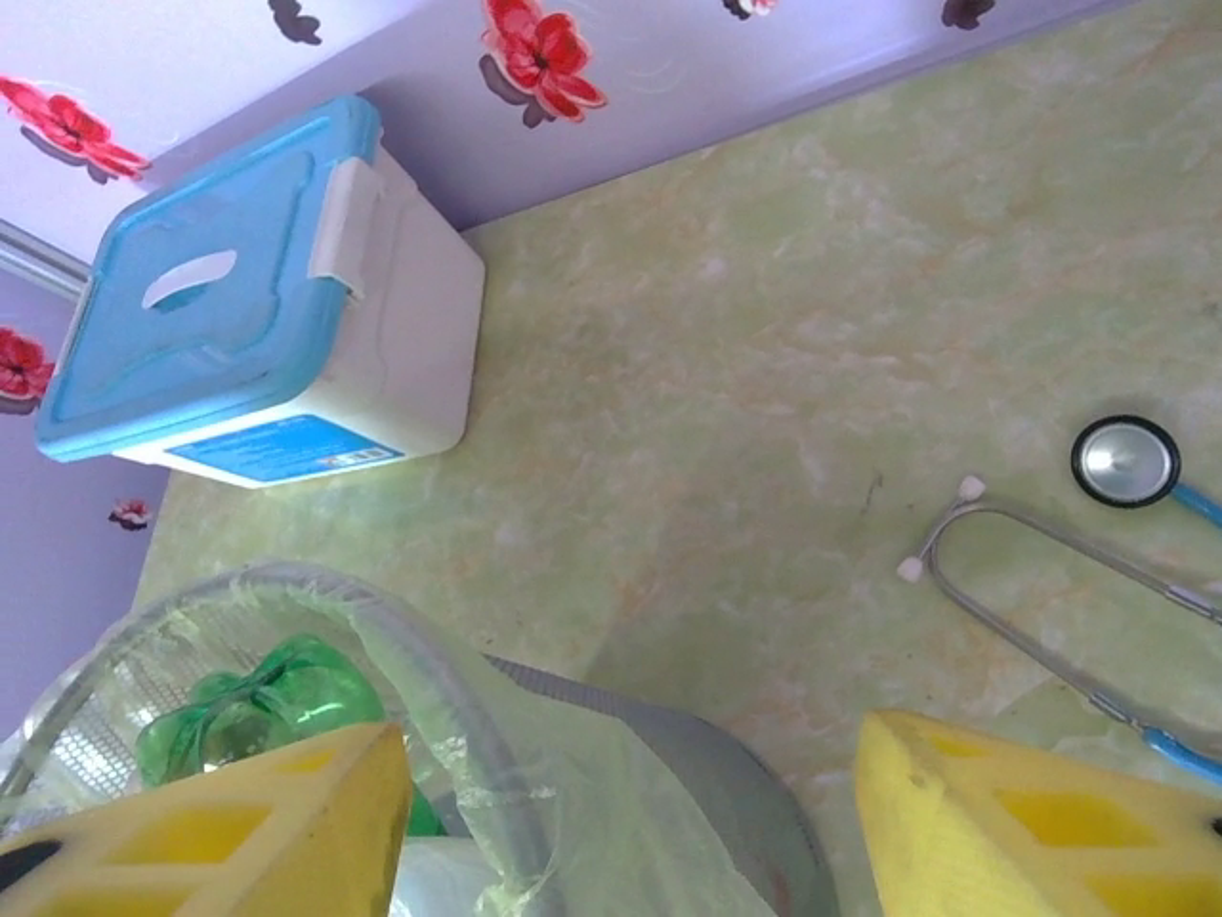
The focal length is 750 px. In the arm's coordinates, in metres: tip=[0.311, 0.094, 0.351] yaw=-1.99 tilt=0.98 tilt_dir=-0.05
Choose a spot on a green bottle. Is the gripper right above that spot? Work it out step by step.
Green bottle: at (249, 717)
Where the gripper would land: (968, 795)
Gap right in the image: about -0.144 m
Gap up in the image: about 0.019 m
Image right, in the arm's axes = (cos(yaw), sin(yaw)) = (cos(-1.99), sin(-1.99)) = (-0.407, -0.913)
Image up, in the arm's axes = (-sin(yaw), cos(yaw)) = (0.913, -0.407)
Move = gap right * image right + gap up * image up = -0.144 * (-0.407, -0.913) + 0.019 * (0.913, -0.407) = (0.076, 0.124) m
Goal = tip + move = (0.311, 0.094) + (0.076, 0.124) = (0.387, 0.218) m
Length of the move = sqrt(0.076^2 + 0.124^2) = 0.145 m
Lined up (within 0.02 m)? 0.145 >= 0.02, so no
